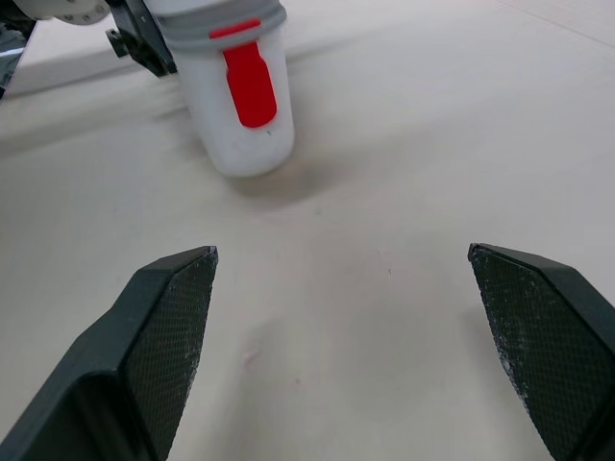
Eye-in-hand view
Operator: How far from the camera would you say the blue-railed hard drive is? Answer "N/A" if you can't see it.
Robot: N/A
Operator: Point to the red latch, then give the depth in cm. Answer "N/A" if you can't see it.
Robot: (248, 84), 14.9 centimeters
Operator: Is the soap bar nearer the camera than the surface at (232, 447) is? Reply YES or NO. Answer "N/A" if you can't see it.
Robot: N/A
